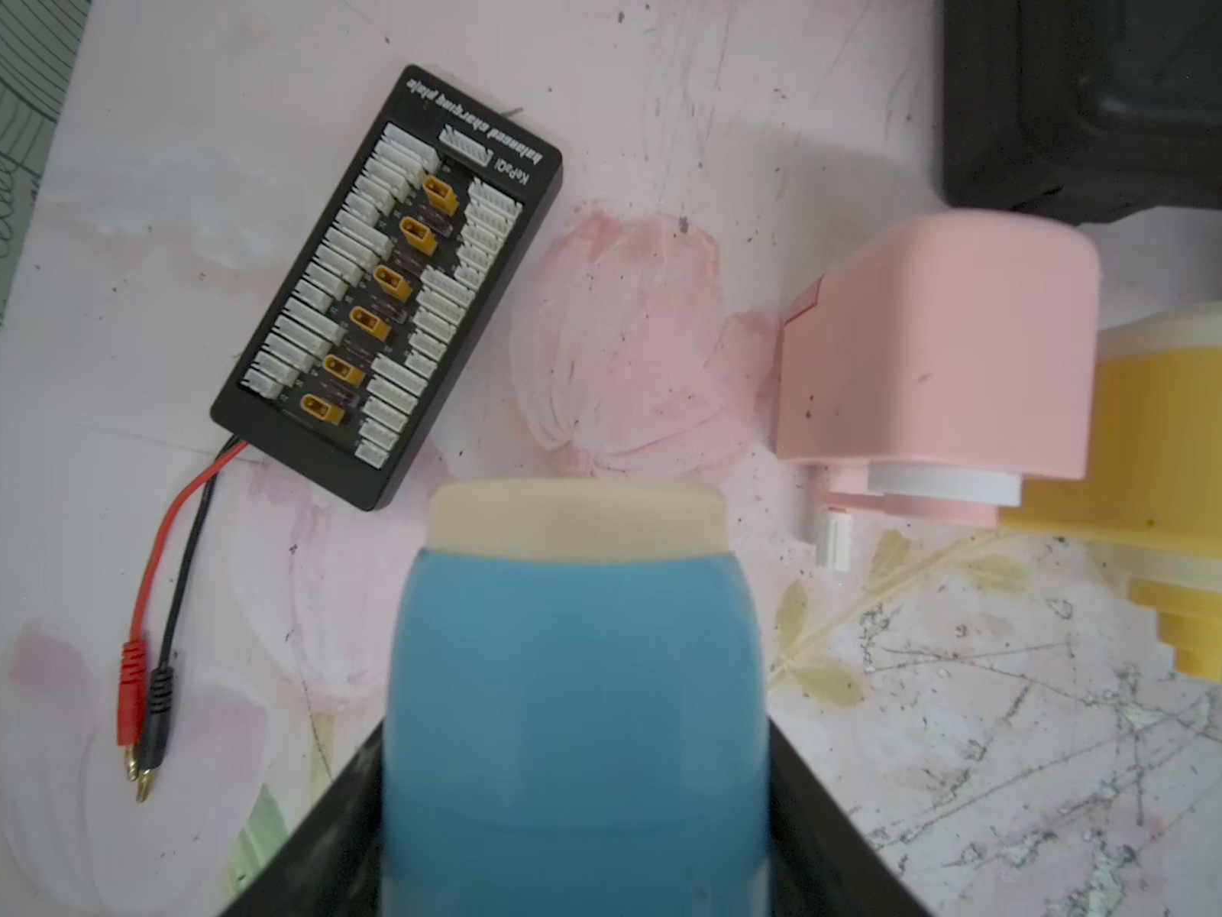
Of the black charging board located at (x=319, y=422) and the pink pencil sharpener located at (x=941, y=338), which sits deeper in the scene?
black charging board
